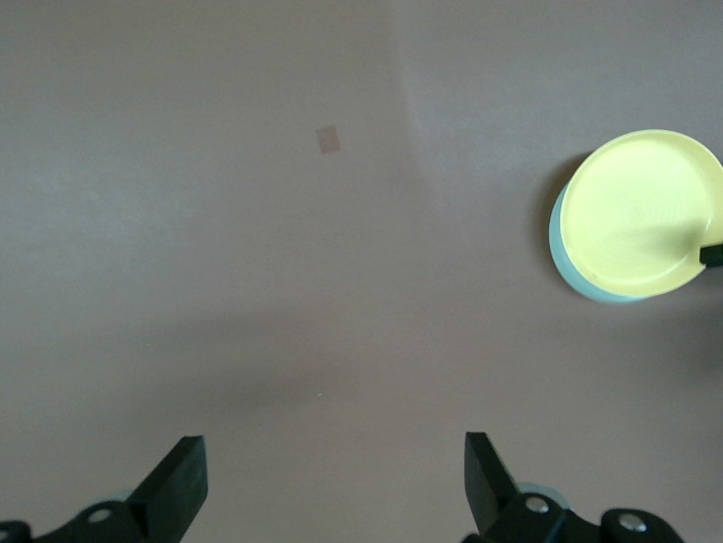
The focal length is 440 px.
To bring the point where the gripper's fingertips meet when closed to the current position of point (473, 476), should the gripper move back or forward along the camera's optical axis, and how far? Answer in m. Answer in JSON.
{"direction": "back", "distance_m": 0.029}

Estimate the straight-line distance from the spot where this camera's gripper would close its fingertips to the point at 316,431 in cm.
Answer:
42.9

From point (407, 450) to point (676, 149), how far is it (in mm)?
477

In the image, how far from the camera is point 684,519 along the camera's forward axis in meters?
0.575

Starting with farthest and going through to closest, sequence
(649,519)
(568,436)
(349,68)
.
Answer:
(568,436) → (349,68) → (649,519)

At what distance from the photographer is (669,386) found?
553mm

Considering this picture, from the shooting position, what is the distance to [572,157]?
52.0 cm

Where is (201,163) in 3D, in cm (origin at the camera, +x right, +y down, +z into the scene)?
(-19.7, -13.6, 52.5)

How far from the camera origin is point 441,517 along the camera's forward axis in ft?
1.901

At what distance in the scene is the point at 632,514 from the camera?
0.096m

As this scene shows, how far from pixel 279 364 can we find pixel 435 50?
42.3 cm

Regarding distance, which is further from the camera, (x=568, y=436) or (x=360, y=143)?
(x=568, y=436)

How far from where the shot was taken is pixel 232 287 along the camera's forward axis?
0.544 meters

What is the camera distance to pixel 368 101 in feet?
1.684

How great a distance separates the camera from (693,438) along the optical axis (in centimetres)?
56.1

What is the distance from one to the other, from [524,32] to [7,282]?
0.699 meters

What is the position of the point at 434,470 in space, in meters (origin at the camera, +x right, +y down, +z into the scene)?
(0.091, 0.253, 0.571)

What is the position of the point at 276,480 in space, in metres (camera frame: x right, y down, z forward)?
(-0.117, 0.269, 0.576)

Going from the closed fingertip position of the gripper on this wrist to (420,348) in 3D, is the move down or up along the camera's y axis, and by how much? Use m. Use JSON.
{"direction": "down", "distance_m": 0.029}

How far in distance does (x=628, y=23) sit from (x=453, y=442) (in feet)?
1.785

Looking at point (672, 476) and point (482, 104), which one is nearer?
point (482, 104)

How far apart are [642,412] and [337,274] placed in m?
0.429

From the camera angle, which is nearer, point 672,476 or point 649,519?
point 649,519

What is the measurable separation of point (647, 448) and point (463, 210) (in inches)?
15.46

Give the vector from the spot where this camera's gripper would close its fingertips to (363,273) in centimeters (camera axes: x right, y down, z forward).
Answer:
(0.8, -6.6, 37.5)

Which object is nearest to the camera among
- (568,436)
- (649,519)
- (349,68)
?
(649,519)

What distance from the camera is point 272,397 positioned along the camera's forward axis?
561 millimetres
